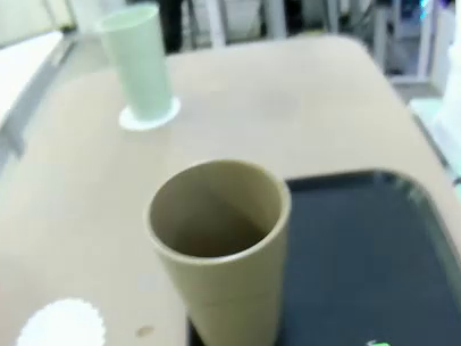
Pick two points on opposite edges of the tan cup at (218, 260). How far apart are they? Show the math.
Physical span ≈ 7.5 cm
Edges: (158, 255), (283, 267)
Span in pixels = √((283 − 158)² + (267 − 255)²) = 126 px
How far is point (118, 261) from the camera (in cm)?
43.5
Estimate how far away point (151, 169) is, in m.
0.532
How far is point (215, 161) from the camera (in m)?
0.270
